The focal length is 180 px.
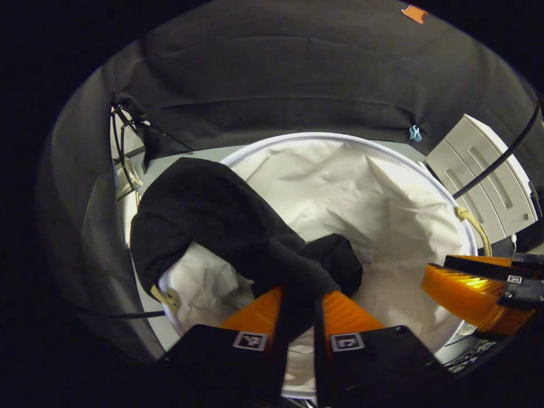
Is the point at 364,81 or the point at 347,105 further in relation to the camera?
the point at 347,105

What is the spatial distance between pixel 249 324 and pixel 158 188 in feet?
0.477

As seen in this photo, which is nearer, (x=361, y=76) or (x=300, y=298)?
(x=300, y=298)

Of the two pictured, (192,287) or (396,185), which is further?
(396,185)

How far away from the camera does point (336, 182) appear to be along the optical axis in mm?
296

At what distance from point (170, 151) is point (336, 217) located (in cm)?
91.4

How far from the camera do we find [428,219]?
18.7 centimetres

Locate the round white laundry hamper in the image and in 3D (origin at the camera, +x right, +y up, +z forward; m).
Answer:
[339, 139], at (0.093, 0.106, 0.230)

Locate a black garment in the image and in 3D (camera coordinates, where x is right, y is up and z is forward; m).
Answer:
[209, 215], at (-0.054, -0.011, 0.150)

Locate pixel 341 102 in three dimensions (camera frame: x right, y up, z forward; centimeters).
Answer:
(30.5, 55.5, 69.4)

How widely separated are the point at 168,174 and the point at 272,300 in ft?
0.491

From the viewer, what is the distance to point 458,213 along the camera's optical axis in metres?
0.159

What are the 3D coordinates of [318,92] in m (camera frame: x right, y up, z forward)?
(0.179, 0.573, 0.650)

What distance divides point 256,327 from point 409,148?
1339 millimetres

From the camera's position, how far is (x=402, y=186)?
0.697 feet

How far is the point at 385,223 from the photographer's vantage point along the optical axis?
0.271 m

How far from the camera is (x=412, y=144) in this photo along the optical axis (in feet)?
2.940

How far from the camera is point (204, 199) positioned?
0.497 ft

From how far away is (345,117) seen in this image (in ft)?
2.546
